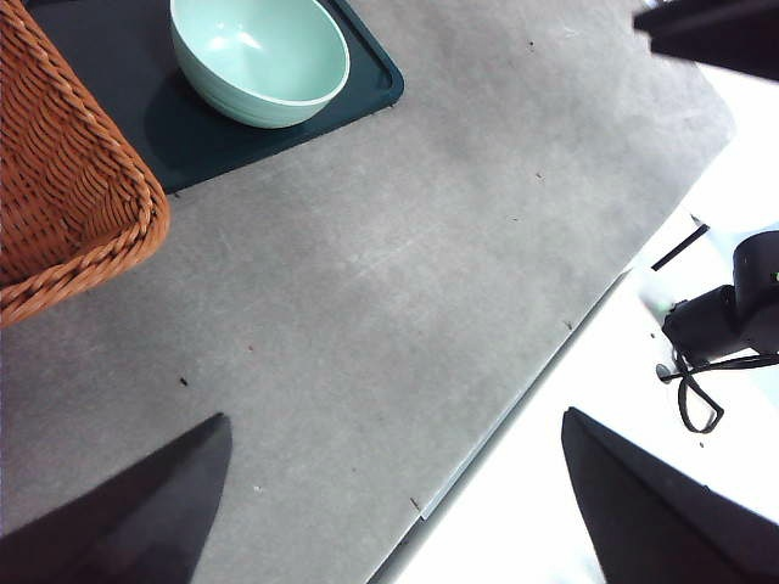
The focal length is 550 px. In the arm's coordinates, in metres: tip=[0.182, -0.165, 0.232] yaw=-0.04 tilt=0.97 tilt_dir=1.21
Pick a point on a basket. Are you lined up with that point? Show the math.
Basket: pixel (85, 213)
Spot straight below the gripper: (230, 542)
Gap right in the picture: about -0.106 m
Gap up in the picture: about 0.152 m
Picture right, in the arm's axes = (cos(yaw), sin(yaw)) = (cos(-0.04), sin(-0.04)) = (0.999, -0.040)
Picture up, in the arm's axes = (-sin(yaw), cos(yaw)) = (0.040, 0.999)
Move = gap right * picture right + gap up * picture up = -0.106 * (0.999, -0.040) + 0.152 * (0.040, 0.999) = (-0.100, 0.156) m
Goal = tip + move = (0.182, -0.165) + (-0.100, 0.156) = (0.082, -0.009) m
Length of the move = sqrt((-0.100)^2 + 0.156^2) = 0.185 m
Lined up (within 0.02 m)? 0.185 >= 0.02, so no
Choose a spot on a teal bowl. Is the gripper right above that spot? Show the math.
Teal bowl: pixel (265, 61)
Spot straight below the gripper: (230, 542)
Gap right in the picture: about -0.029 m (measured in the arm's xy plane; from this camera angle, the point appears right of the landing spot)
Gap up in the picture: about 0.336 m
Picture right, in the arm's axes = (cos(yaw), sin(yaw)) = (cos(-0.04), sin(-0.04)) = (0.999, -0.040)
Picture up, in the arm's axes = (-sin(yaw), cos(yaw)) = (0.040, 0.999)
Move = gap right * picture right + gap up * picture up = -0.029 * (0.999, -0.040) + 0.336 * (0.040, 0.999) = (-0.016, 0.337) m
Goal = tip + move = (0.182, -0.165) + (-0.016, 0.337) = (0.166, 0.172) m
Length of the move = sqrt((-0.016)^2 + 0.337^2) = 0.337 m
Lined up (within 0.02 m)? 0.337 >= 0.02, so no
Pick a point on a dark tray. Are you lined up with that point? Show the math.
Dark tray: pixel (115, 41)
Spot straight below the gripper: (230, 542)
Gap right in the picture: about -0.128 m
Gap up in the picture: about 0.302 m
Picture right, in the arm's axes = (cos(yaw), sin(yaw)) = (cos(-0.04), sin(-0.04)) = (0.999, -0.040)
Picture up, in the arm's axes = (-sin(yaw), cos(yaw)) = (0.040, 0.999)
Move = gap right * picture right + gap up * picture up = -0.128 * (0.999, -0.040) + 0.302 * (0.040, 0.999) = (-0.116, 0.307) m
Goal = tip + move = (0.182, -0.165) + (-0.116, 0.307) = (0.066, 0.142) m
Length of the move = sqrt((-0.116)^2 + 0.307^2) = 0.328 m
Lined up (within 0.02 m)? 0.328 >= 0.02, so no
